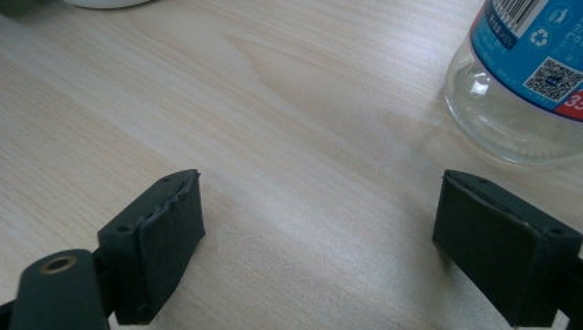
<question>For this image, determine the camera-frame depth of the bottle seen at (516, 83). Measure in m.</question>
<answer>It's about 0.090 metres away.</answer>
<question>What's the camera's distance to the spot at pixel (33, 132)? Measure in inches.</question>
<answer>The spot at pixel (33, 132) sits about 4.9 inches away.</answer>
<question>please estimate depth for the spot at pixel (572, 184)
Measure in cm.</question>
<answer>Around 11.3 centimetres.</answer>
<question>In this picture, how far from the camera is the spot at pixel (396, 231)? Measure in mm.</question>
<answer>About 105 millimetres.</answer>
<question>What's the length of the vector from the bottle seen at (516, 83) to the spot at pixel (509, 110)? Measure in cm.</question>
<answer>Best guess: 1.1 centimetres.</answer>
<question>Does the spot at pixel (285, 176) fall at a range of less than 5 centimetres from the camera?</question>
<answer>No.</answer>
